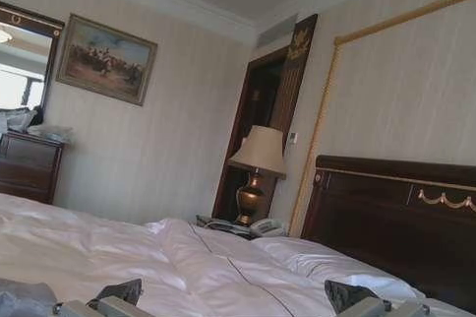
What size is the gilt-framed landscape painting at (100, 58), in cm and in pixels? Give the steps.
Physical size ≈ 79.4 cm
Edges: (64, 47), (149, 73)
Size in the image = √((149 - 64)² + (73 - 47)²) = 89 px
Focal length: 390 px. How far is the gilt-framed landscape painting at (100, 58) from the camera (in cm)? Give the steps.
Depth = focal length · physical size / size in the image = 390 · 79.4 / 89 = 347.9 cm
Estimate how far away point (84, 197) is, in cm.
372.3
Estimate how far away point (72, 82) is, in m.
3.524
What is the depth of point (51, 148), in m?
3.105
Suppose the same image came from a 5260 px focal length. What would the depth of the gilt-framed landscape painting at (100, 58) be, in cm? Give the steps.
Depth = focal length · physical size / size in the image = 5260 · 79.4 / 89 = 4692.6 cm
